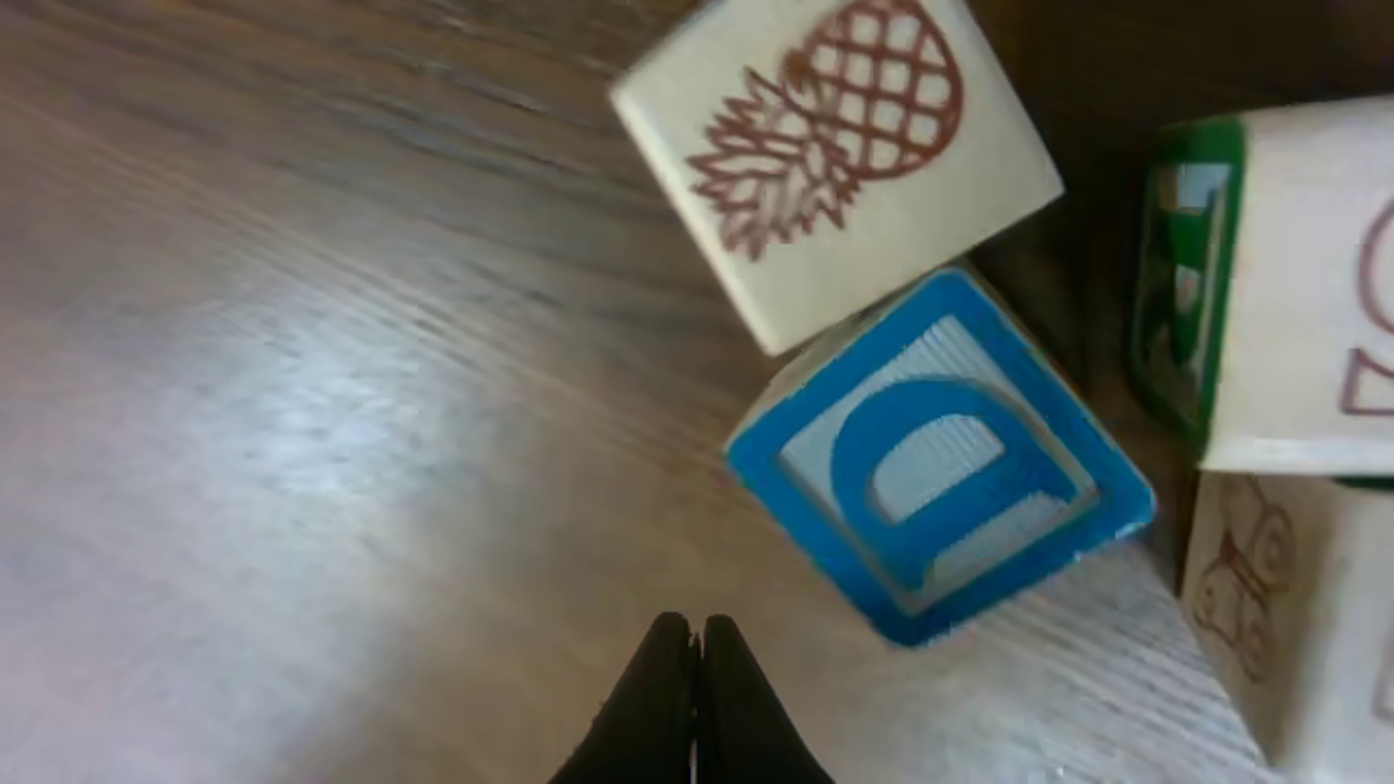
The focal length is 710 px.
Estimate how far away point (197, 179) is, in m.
0.128
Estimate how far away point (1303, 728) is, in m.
0.065
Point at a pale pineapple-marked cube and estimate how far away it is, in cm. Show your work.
Location: (824, 116)
Edge pixels: (685, 217), (986, 41)
Size in pixels = √((986 - 685)² + (217 - 41)²) = 349 px
Real size ≈ 3.0 cm
Distance = focal length · real size / size in pixels = 710 · 3.0 / 349 = 6.1 cm
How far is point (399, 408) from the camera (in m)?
0.128
